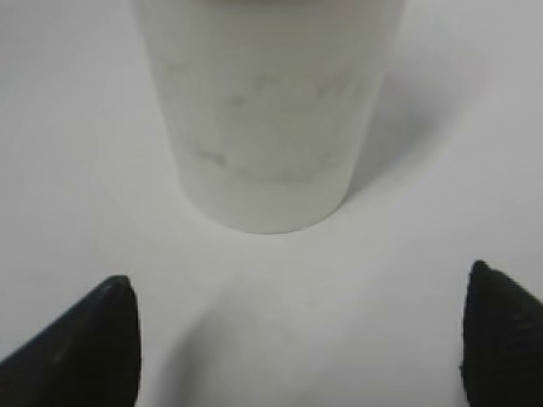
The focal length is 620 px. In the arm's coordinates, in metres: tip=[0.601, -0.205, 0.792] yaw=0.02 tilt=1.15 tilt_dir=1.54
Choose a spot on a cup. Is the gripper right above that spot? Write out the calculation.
Cup: at (268, 15)
Going straight down, the gripper lands at: (286, 383)
Gap right in the image ≈ -0.010 m
Gap up in the image ≈ 0.041 m
Image right, in the arm's axes = (cos(yaw), sin(yaw)) = (cos(0.02), sin(0.02)) = (1.000, 0.020)
Image up, in the arm's axes = (-sin(yaw), cos(yaw)) = (-0.020, 1.000)
Move = gap right × image right + gap up × image up = -0.010 × (1.000, 0.020) + 0.041 × (-0.020, 1.000) = (-0.011, 0.041) m
Target = tip + move = (0.601, -0.205) + (-0.011, 0.041) = (0.590, -0.164) m
Length of the move = √((-0.011)² + 0.041²) = 0.042 m
Lined up (within 0.02 m)? 0.042 ≥ 0.02, so no
